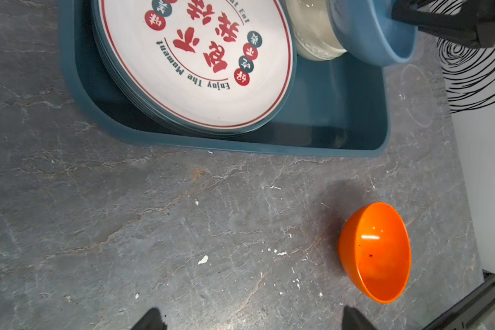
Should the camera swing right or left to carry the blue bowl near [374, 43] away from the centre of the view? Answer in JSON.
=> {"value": "left"}
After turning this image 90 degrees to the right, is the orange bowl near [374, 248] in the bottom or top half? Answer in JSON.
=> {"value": "bottom"}
